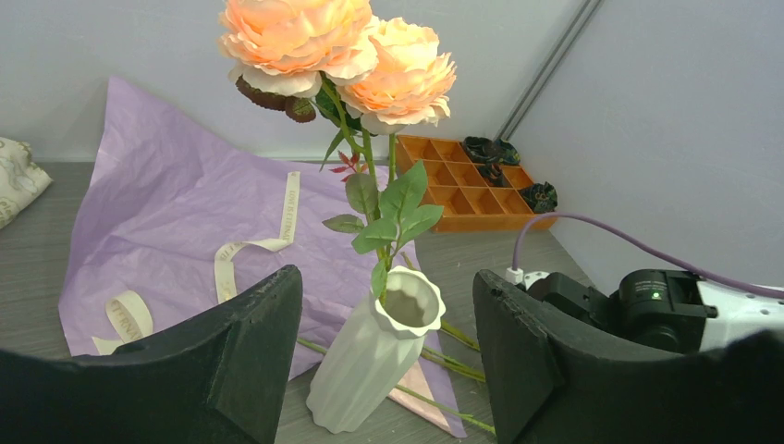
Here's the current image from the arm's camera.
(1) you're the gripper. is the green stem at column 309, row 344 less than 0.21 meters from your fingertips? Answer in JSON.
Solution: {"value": false}
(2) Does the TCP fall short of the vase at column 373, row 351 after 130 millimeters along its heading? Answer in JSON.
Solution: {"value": false}
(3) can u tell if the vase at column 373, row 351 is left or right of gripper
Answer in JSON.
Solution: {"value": "left"}
